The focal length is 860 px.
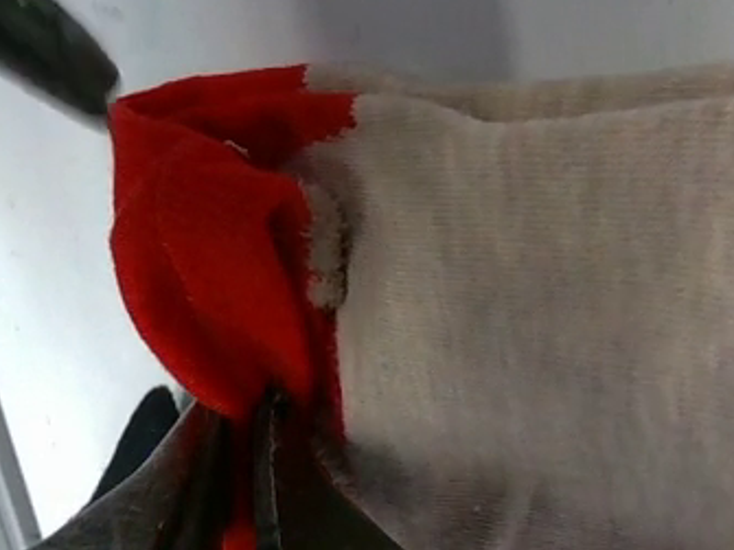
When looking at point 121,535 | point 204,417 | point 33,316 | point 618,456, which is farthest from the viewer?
point 33,316

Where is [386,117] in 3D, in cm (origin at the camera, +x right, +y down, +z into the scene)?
(0.2, -2.1, 11.5)

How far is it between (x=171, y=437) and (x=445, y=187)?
2.01 inches

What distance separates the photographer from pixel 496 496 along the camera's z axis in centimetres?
11.9

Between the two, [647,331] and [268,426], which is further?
[268,426]

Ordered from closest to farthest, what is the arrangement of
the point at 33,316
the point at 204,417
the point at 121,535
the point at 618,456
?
the point at 121,535 < the point at 618,456 < the point at 204,417 < the point at 33,316

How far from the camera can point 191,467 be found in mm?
106

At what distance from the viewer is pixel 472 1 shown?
0.111m

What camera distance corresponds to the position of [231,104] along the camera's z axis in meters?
0.124

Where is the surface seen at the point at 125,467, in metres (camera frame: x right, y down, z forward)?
(-0.056, 0.045, 0.195)

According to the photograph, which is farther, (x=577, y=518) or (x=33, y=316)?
(x=33, y=316)

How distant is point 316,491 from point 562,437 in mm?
33

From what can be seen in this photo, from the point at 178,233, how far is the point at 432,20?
0.149 ft

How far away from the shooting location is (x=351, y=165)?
4.70 inches

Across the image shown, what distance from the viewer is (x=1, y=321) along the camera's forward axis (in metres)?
0.245

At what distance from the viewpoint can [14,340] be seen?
0.243 metres

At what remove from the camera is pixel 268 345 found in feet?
0.427

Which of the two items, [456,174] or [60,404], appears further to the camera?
[60,404]

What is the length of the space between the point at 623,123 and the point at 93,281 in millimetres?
139

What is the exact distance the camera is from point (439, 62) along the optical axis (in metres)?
0.117

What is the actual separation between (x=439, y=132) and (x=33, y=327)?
6.31 inches

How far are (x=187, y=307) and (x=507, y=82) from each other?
0.184 ft

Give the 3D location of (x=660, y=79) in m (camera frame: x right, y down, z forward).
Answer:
(0.032, -0.021, 0.098)
